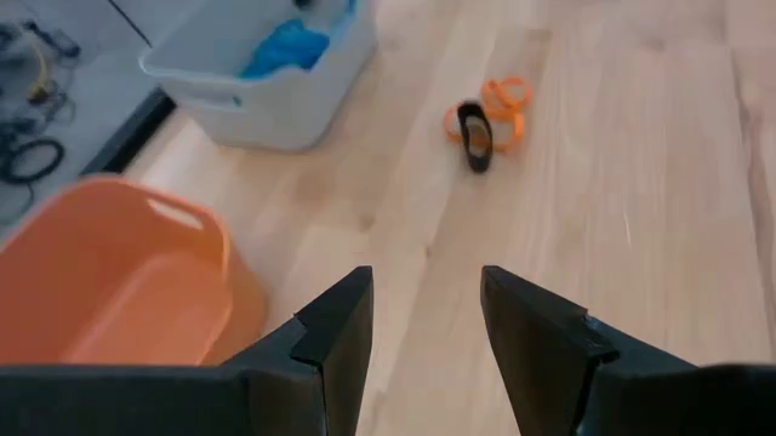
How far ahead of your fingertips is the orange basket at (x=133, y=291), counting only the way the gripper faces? 154 mm.
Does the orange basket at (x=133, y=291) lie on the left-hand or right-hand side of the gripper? Left.
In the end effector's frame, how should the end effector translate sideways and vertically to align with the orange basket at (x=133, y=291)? Left: 199 mm and down: 90 mm.
